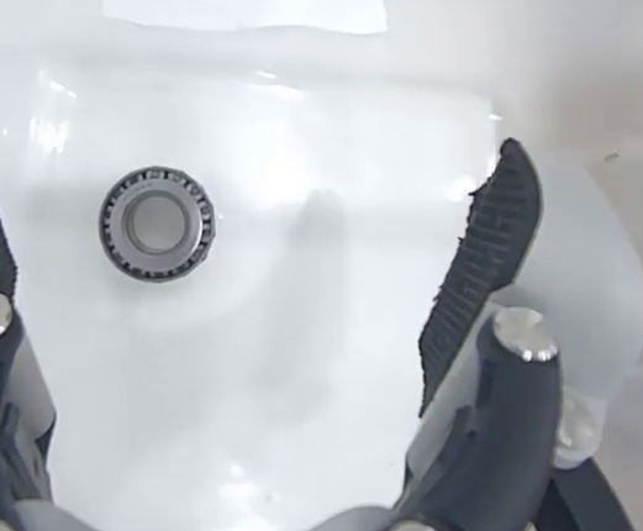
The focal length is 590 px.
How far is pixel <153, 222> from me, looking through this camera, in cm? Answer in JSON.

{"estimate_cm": 19.3}

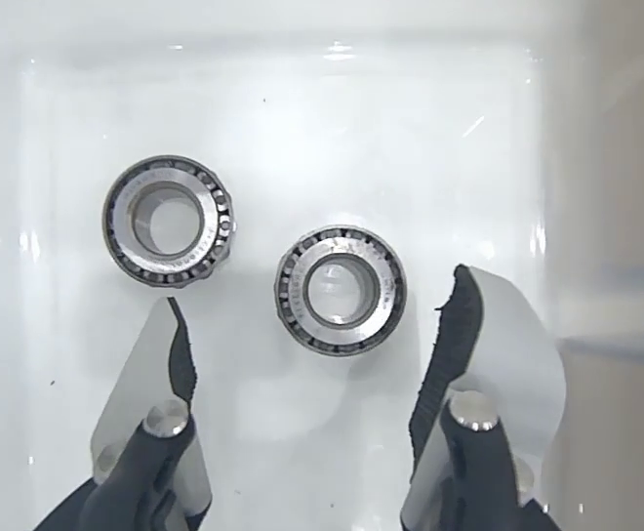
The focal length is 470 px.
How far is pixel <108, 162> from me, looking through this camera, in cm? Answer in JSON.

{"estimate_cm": 14.8}

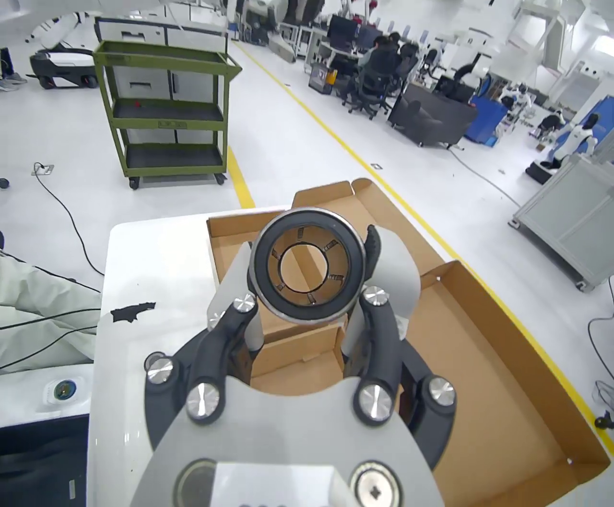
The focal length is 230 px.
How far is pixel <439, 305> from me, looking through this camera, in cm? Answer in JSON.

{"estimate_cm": 38.8}

